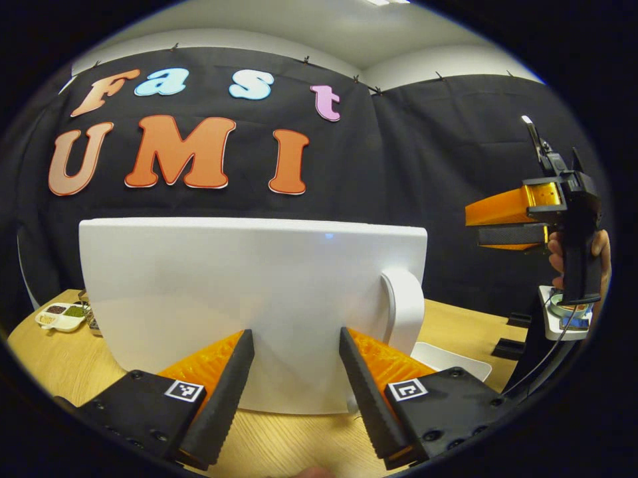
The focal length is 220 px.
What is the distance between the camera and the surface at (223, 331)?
13 cm

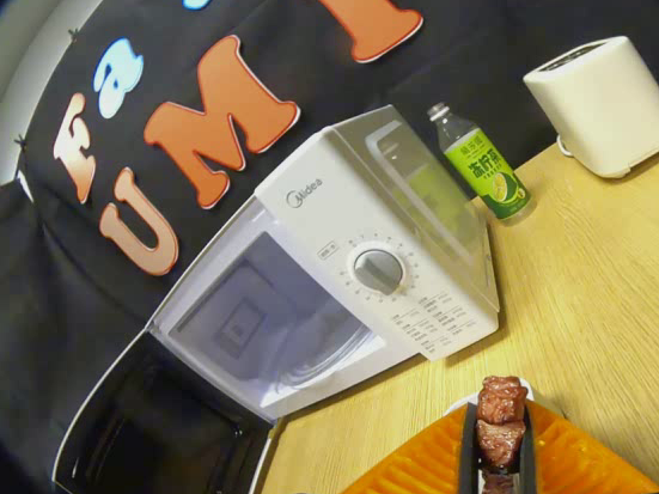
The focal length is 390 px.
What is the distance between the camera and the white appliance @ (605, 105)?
30 cm

